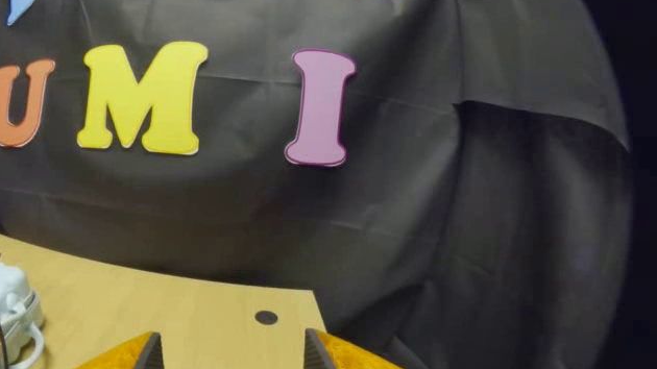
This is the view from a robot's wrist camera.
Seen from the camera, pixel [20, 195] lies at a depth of 68 cm.
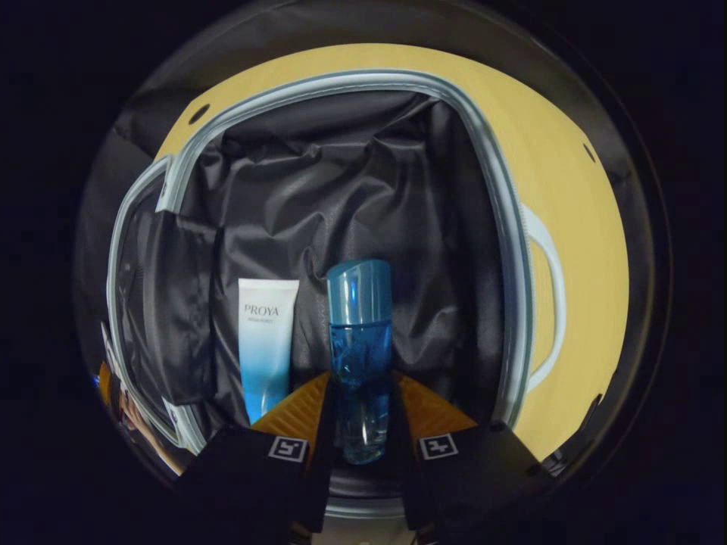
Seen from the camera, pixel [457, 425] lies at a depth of 8 cm.
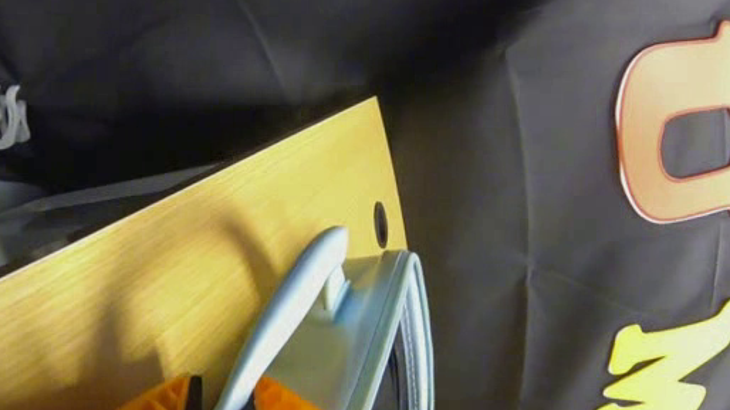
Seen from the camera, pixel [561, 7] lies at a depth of 49 cm.
